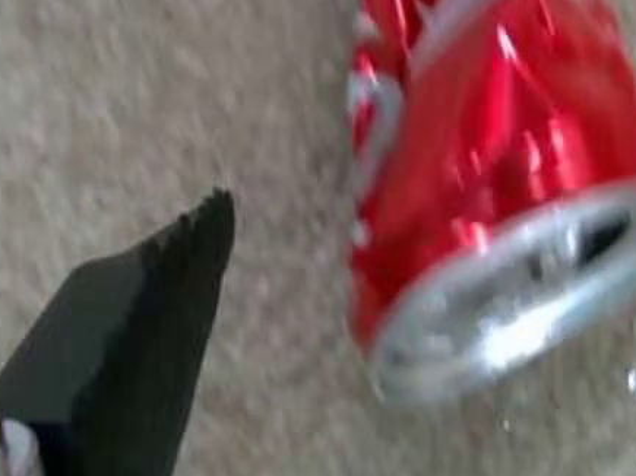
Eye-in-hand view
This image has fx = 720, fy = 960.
Estimate the distance that separates the can at column 496, row 146 and pixel column 57, row 343. Answer in cm. Round it. Digits only.

6

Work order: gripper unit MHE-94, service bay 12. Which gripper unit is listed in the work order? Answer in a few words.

Unit MHE-94.

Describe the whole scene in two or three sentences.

A crumpled red and silver drink can is on a speckled beige-grey surface that looks like carpet. A dark, pointed gripper finger reaches in from the lower left. The picture is somewhat blurry.

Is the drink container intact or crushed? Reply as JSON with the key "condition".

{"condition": "crushed"}

The can at column 496, row 146 is how far from the camera? Answer in cm. Round it. Digits only.

9

Okay, pixel column 184, row 121 versus pixel column 467, row 162: which one's closer to the camera?

pixel column 467, row 162

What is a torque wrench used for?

It is used to tighten a nut or bolt to a specific torque.

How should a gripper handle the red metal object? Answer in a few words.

Grip gently, avoiding any sharp edges.

